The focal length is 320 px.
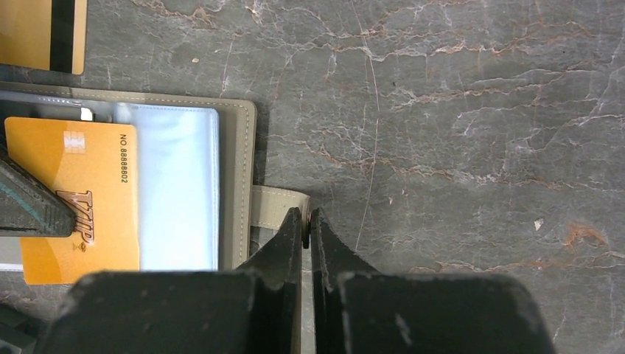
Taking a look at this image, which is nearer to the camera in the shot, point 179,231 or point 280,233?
point 280,233

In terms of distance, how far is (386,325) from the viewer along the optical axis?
0.101 feet

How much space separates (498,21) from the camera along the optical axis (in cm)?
14.6

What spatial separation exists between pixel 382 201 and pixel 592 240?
0.340 feet

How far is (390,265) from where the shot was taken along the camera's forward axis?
0.164m

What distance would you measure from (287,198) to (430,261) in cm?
8.0

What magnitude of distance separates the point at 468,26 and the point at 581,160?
83 mm

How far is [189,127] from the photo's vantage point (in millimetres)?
153

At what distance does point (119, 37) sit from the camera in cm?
16.3

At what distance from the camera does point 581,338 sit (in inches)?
6.31

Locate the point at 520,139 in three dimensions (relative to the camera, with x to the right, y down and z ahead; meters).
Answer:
(0.101, -0.018, 0.152)

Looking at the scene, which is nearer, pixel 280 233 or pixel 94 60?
pixel 280 233

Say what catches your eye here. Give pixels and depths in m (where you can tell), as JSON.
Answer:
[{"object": "glossy bluish clear pocket", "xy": [180, 185]}, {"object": "striped gold card", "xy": [29, 29], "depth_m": 0.166}, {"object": "gold-orange card", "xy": [88, 177], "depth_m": 0.156}, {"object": "card holder", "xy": [239, 185], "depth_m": 0.163}]

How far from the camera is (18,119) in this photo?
14.6cm

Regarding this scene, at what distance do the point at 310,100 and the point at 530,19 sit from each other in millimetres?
108

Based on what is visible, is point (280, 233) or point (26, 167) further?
point (26, 167)

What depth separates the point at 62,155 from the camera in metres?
0.152

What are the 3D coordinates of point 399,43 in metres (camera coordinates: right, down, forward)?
(0.042, -0.064, 0.151)
